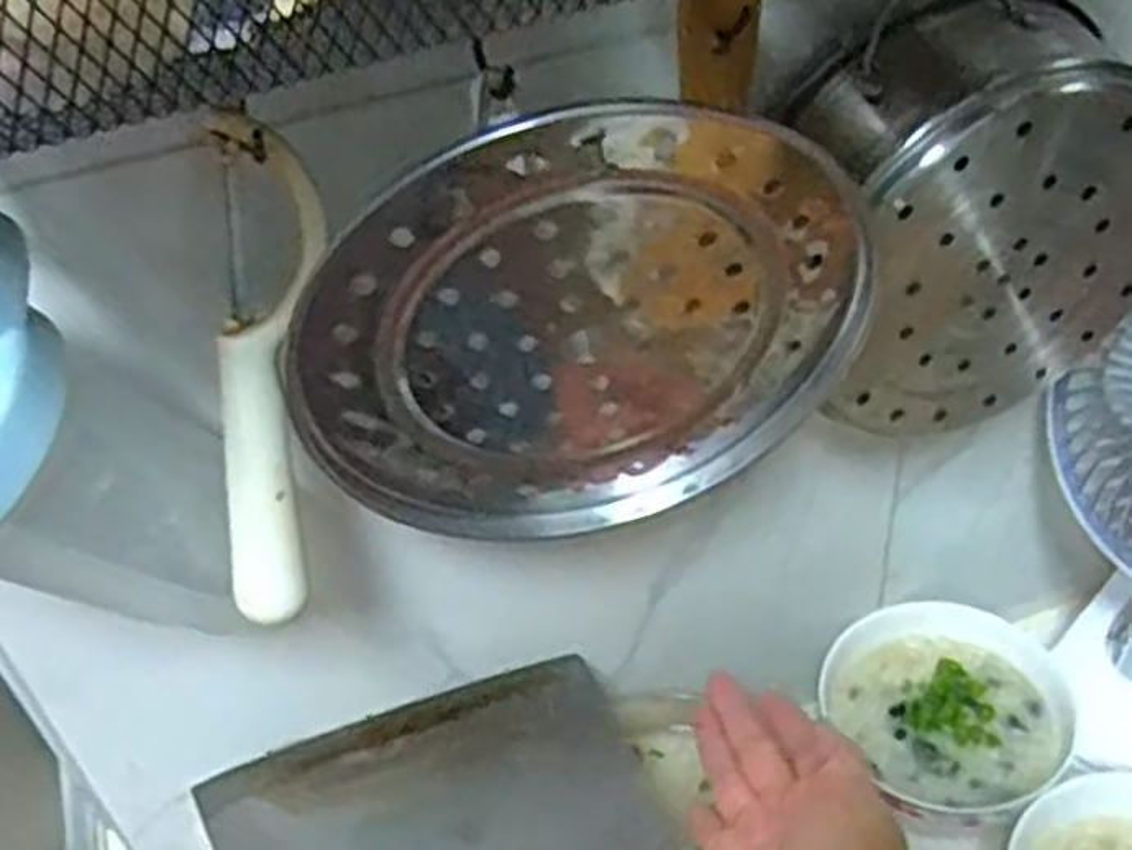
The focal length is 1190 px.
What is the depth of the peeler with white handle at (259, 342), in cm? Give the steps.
Opposite edges: (259, 122), (288, 621)
Real size ≈ 15.0 cm
Size in the image = sqrt((288 - 259)^2 + (621 - 122)^2) = 500 px
Distance = focal length * real size / size in the image = 1190 * 15.0 / 500 = 35.7 cm
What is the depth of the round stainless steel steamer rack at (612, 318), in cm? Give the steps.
Opposite edges: (292, 314), (869, 311)
Real size ≈ 18.9 cm
Size in the image = sqrt((869 - 292)^2 + (314 - 311)^2) = 577 px
Distance = focal length * real size / size in the image = 1190 * 18.9 / 577 = 39.0 cm
